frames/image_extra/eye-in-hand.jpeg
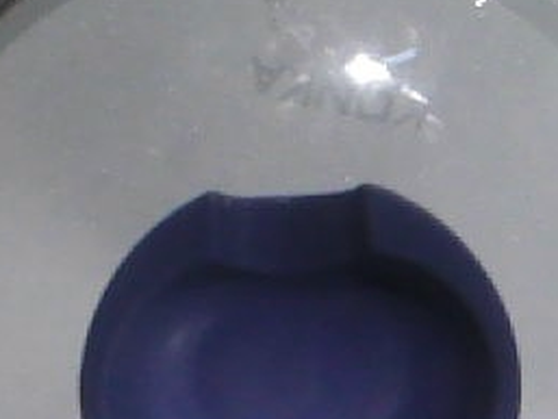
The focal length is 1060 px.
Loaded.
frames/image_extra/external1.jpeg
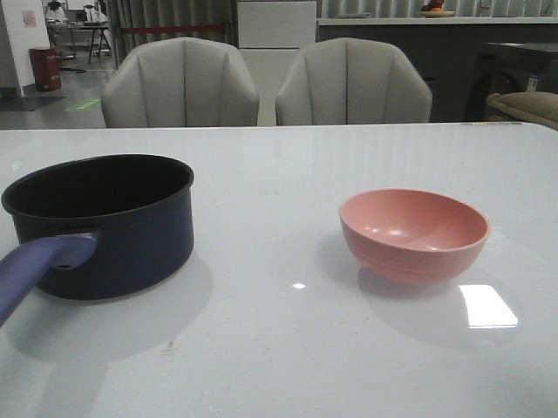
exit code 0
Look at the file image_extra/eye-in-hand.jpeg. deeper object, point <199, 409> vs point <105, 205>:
Point <105, 205>.
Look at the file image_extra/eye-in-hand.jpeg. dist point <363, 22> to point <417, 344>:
74 mm.
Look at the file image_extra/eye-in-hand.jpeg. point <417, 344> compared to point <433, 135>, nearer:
Point <417, 344>.
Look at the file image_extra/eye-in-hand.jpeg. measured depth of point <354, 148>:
203 mm.
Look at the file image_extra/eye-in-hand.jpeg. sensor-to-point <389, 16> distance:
202 mm.
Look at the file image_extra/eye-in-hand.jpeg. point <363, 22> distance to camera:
203 mm.
